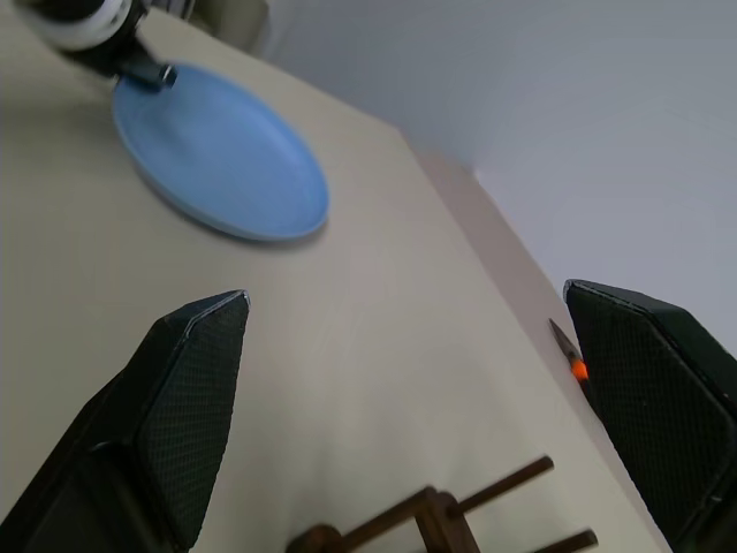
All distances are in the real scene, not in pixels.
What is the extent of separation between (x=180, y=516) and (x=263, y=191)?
0.36m

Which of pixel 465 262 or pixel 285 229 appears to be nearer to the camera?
pixel 285 229

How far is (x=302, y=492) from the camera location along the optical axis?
244 mm

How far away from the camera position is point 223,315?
86 millimetres

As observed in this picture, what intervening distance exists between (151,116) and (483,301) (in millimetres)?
395

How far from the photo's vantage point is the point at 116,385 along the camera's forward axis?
63mm

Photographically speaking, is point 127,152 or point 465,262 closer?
point 127,152

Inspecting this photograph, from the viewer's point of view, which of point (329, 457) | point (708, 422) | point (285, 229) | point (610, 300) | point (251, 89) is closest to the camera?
point (708, 422)

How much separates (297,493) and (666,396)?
0.21 metres

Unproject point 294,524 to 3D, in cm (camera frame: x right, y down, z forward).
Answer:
(-3.5, 12.7, 23.0)

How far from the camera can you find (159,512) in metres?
0.06

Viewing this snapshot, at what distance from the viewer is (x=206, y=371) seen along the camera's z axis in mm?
77

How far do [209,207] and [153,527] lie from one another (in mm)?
292

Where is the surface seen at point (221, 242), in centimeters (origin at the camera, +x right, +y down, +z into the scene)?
(-10.4, -2.5, 33.6)

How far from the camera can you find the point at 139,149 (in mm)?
323

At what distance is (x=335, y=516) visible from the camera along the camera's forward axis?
0.24 meters

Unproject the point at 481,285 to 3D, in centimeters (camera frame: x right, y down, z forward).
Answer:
(15.1, 1.1, 57.5)

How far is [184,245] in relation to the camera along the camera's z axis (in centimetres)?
31.2

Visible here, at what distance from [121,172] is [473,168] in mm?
666

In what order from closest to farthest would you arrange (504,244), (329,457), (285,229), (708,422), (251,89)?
(708,422) < (329,457) < (285,229) < (251,89) < (504,244)

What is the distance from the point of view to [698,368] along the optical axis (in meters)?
0.06

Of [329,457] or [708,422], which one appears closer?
[708,422]
